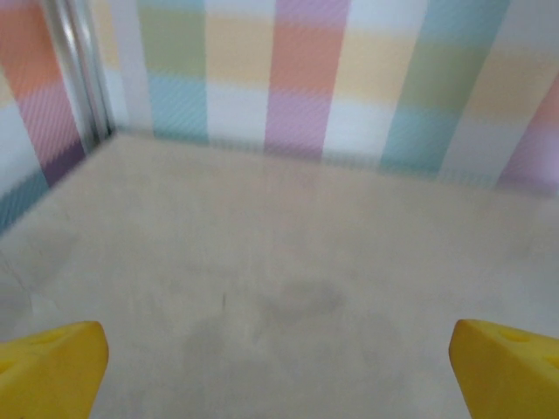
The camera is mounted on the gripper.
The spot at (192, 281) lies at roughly 30 centimetres from the camera.
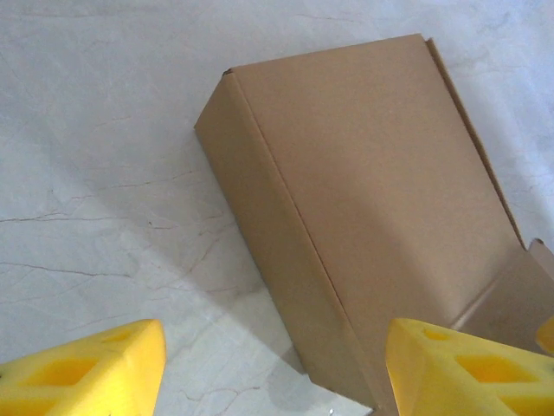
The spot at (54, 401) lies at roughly 6 centimetres from the camera.
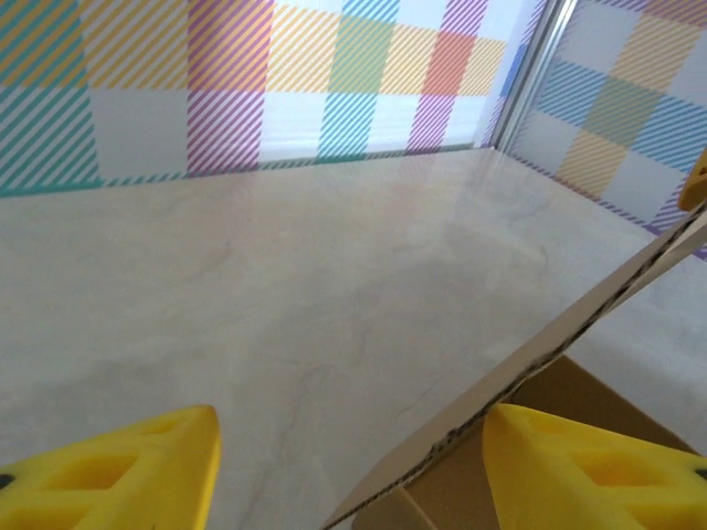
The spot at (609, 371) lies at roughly 34 centimetres from the camera.
